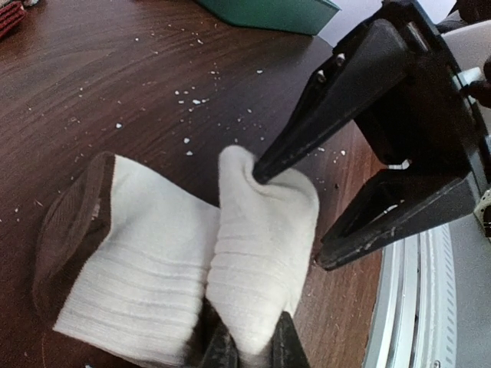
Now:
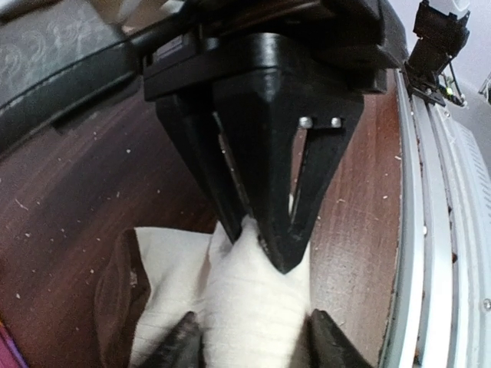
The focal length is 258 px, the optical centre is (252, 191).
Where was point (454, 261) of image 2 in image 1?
[416, 321]
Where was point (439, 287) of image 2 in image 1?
[401, 345]
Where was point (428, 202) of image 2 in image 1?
[403, 261]
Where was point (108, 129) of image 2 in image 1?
[98, 89]
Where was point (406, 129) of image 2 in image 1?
hidden
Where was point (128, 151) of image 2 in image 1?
[118, 125]
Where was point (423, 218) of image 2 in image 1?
[397, 276]
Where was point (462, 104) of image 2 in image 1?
hidden
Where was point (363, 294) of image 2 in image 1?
[342, 346]
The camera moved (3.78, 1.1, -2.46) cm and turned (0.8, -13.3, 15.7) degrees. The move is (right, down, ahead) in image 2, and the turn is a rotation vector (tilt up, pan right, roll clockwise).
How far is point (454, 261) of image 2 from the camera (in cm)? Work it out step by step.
Match in image 1: (416, 321)
Lens distortion: too large to triangulate
Depth by eye ≈ 14.7 cm
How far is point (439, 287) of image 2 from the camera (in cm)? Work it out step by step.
Match in image 1: (401, 345)
Lens distortion: too large to triangulate
Depth by eye ≈ 13.4 cm
